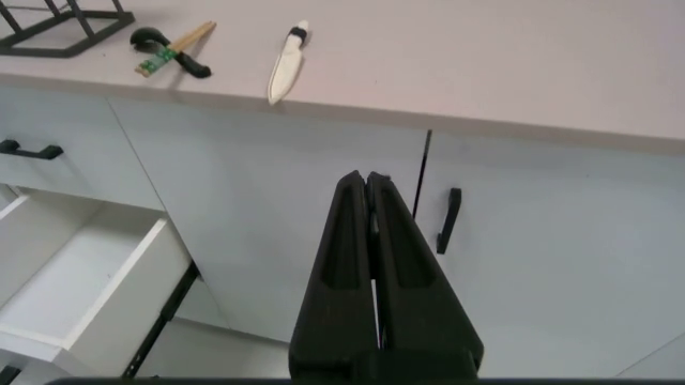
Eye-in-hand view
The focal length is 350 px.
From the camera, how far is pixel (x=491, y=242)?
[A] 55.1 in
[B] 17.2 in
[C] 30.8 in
B
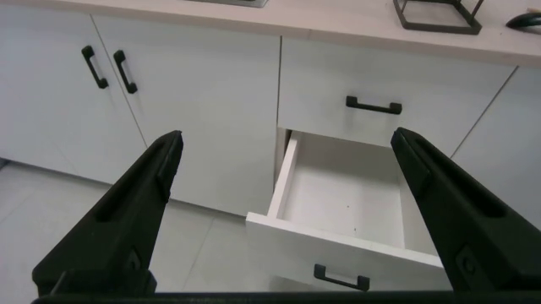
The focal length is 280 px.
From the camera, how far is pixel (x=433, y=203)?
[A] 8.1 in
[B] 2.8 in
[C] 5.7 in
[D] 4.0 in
D
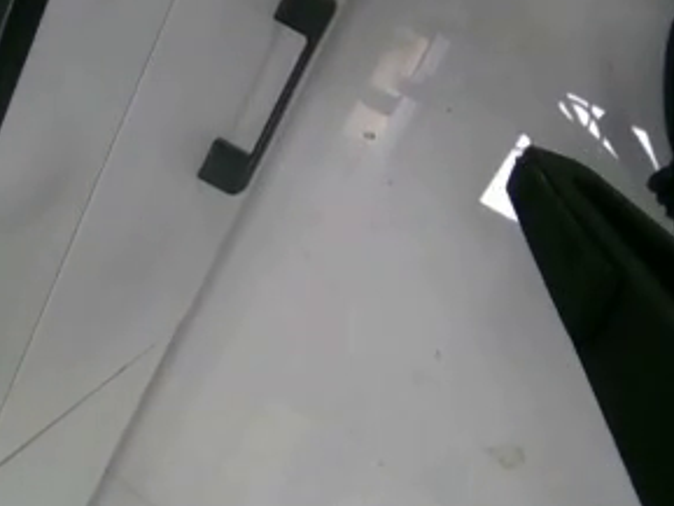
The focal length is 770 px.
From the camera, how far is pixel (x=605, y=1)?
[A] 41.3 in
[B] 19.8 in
B
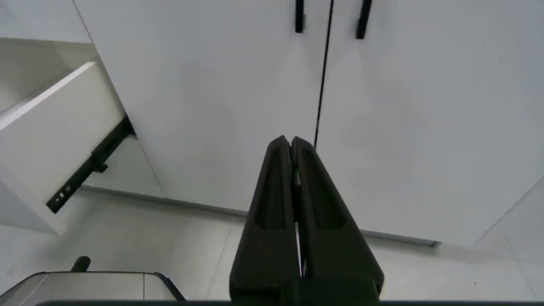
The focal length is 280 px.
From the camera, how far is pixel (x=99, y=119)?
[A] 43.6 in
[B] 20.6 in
B
